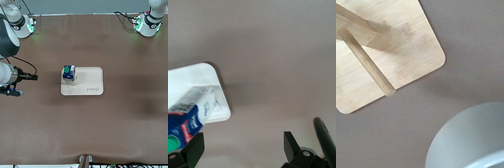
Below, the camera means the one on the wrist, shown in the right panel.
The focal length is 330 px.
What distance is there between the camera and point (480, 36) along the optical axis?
0.442 m

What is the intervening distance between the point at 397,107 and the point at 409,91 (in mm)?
28

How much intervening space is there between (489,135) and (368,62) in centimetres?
19.4

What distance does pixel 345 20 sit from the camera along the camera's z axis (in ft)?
1.016

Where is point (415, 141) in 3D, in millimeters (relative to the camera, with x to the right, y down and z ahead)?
(-6, 80, 456)

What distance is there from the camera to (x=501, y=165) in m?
0.189

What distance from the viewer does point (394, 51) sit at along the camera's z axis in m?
0.443

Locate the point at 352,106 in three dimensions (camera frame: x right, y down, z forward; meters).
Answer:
(-0.090, 0.031, 0.451)

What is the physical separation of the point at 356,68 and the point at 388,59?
0.045 metres

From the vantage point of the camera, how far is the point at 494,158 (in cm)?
11.4

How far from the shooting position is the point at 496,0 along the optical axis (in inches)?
17.25

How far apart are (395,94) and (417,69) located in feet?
0.153

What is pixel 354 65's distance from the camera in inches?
17.66

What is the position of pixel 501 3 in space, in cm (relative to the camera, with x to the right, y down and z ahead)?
(10.8, -10.5, 43.8)

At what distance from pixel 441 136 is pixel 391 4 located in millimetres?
306

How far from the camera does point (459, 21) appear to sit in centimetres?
44.3

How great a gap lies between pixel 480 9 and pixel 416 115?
0.164 m

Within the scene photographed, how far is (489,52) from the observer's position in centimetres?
44.2
